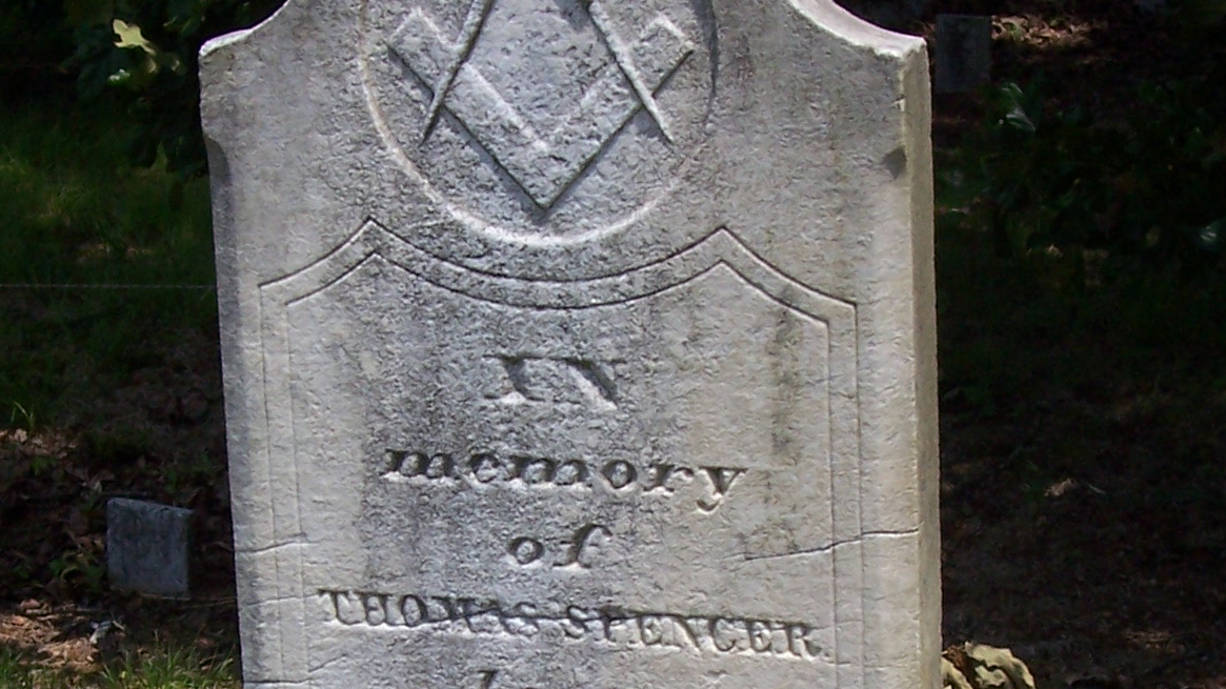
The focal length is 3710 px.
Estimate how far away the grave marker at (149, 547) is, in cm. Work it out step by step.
Opposite edges: (149, 501), (149, 595)
Actual size across the line of sight ≈ 15.7 cm
Apparent size = 595 − 501 = 94 px
Distance = focal length × actual size / apparent size = 3710 × 15.7 / 94 = 619.6 cm
